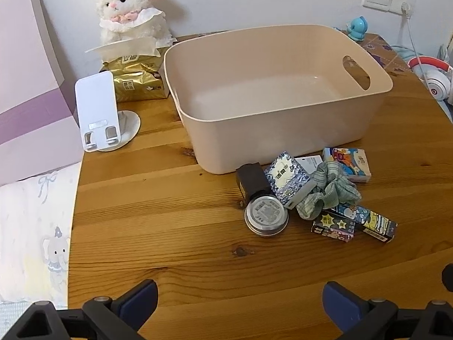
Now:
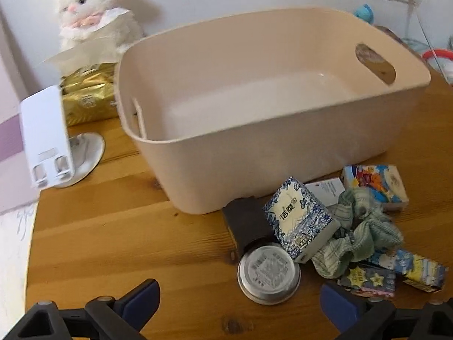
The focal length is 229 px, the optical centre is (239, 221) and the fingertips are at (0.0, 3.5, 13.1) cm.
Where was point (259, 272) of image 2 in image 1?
[260, 212]
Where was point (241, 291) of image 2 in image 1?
[246, 226]
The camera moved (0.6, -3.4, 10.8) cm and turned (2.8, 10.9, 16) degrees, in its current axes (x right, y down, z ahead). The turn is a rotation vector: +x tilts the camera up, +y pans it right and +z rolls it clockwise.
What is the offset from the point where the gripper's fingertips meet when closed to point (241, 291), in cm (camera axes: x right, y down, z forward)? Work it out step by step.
Match in image 1: (246, 226)
Lens distortion: small
With the camera's turn undone = (246, 226) rotated by (-2.8, -10.9, -16) degrees = (205, 241)
Disparity in y = 241 - 291 = -50 px
Pixels from centre = 241 - 221 = 20 px
Depth = (focal length * move down - pixels from centre * move ahead) / disparity = (229 * (-3.4) - 20 * 10.8) / (-50) = (-778.6 - 216) / (-50) = -994.6 / (-50) = 19.9 cm
Right of the camera: about 0.2 cm
Down from the camera: about 6.4 cm
From the fingertips = (right, down, depth) - fingertips = (0.2, 6.4, 19.9) - (0.0, 3.5, 13.1) = (0.2, 2.9, 6.8) cm
Between the fingers? no
